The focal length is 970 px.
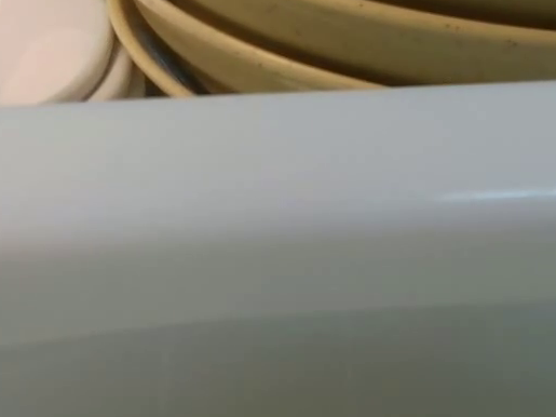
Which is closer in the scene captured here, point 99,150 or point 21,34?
point 99,150

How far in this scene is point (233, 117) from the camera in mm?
156

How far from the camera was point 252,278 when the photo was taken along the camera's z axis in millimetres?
146

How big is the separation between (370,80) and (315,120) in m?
0.065

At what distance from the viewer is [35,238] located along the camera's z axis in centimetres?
14.2

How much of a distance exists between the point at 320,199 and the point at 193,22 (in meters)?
0.103

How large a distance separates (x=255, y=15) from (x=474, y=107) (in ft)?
0.253

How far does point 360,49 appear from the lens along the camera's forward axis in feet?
0.690

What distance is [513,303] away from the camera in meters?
0.157

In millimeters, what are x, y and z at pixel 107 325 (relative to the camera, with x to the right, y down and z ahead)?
(-26, 18, 155)

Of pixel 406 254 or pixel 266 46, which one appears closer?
pixel 406 254

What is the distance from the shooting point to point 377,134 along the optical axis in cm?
15.2

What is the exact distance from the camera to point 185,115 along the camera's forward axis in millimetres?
157

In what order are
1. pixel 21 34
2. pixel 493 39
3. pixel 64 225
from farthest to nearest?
1. pixel 21 34
2. pixel 493 39
3. pixel 64 225

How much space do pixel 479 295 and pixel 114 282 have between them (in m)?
0.056

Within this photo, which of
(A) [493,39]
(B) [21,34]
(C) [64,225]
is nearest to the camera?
(C) [64,225]

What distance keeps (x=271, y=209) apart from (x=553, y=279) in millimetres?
46

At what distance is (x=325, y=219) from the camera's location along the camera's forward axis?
142mm

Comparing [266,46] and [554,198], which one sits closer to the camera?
[554,198]

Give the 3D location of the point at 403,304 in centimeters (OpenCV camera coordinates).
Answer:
(2.0, 1.5, 15.6)

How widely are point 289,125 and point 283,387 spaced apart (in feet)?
0.165

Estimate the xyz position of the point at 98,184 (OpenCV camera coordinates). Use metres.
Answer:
(-0.026, -0.003, 0.146)

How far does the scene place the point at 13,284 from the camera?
0.478 ft
